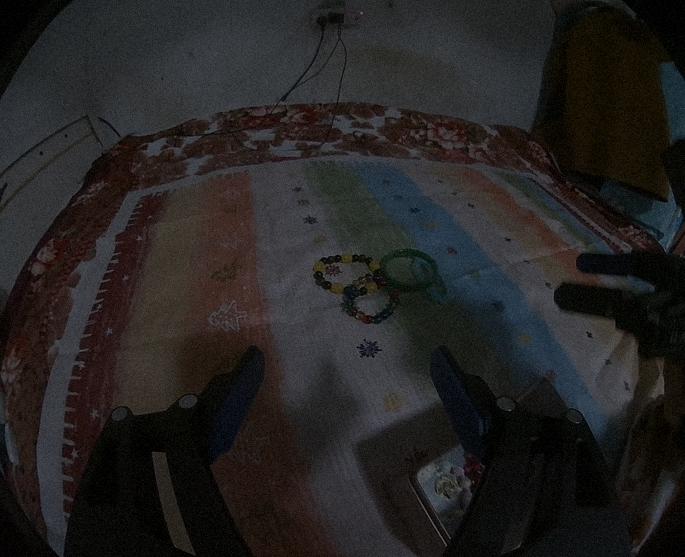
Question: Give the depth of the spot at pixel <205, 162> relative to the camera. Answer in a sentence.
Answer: The spot at pixel <205, 162> lies at roughly 54.8 centimeters from the camera.

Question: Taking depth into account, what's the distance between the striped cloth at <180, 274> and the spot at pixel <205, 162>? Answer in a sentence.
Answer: Measured point to point, the striped cloth at <180, 274> and the spot at pixel <205, 162> are 41.6 centimeters apart.

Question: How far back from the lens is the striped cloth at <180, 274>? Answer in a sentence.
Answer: The striped cloth at <180, 274> appears at a camera distance of 29.3 centimeters.

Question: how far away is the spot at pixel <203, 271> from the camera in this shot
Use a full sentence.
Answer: The distance between the camera and the spot at pixel <203, 271> comes out to 30.0 centimeters.

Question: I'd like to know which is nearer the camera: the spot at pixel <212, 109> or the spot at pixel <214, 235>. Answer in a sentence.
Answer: Between the spot at pixel <212, 109> and the spot at pixel <214, 235>, the lens is nearest to the spot at pixel <214, 235>.

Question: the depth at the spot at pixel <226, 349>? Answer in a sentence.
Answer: The camera sees the spot at pixel <226, 349> at a depth of 23.1 centimeters.

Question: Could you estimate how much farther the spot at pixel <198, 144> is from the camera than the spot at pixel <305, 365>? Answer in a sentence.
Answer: From the viewpoint, the spot at pixel <198, 144> is farther than the spot at pixel <305, 365> by approximately 36.8 centimeters.

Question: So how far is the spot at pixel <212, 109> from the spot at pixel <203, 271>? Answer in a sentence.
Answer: The spot at pixel <203, 271> lies at a distance from the spot at pixel <212, 109> of about 80.5 centimeters.

